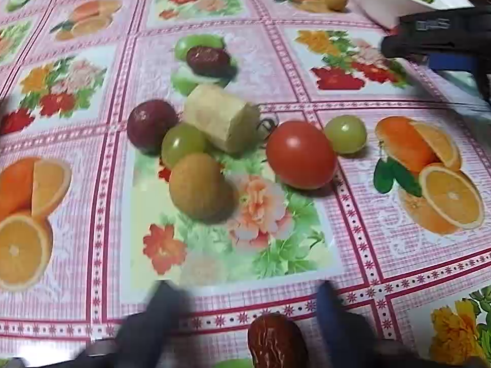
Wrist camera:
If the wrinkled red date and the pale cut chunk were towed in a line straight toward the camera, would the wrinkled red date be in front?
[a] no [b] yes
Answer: b
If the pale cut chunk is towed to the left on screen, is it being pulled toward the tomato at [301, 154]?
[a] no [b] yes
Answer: a
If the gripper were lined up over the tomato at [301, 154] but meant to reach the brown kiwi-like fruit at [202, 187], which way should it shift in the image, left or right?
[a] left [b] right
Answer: a
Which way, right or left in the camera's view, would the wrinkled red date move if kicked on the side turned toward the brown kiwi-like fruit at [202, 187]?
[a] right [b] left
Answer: a
